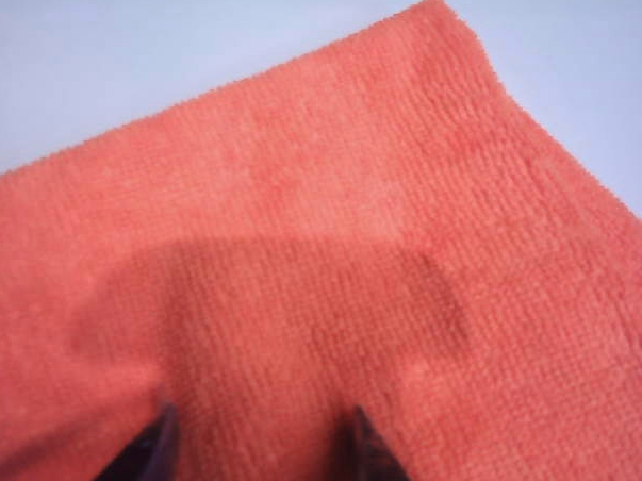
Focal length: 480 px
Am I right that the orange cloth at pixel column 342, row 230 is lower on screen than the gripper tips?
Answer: No.
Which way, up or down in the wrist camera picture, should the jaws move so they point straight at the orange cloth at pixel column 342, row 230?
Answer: Up.
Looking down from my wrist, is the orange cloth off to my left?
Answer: No.
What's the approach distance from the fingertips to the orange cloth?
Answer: Roughly 4 centimetres.
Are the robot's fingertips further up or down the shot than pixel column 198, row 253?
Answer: Down.
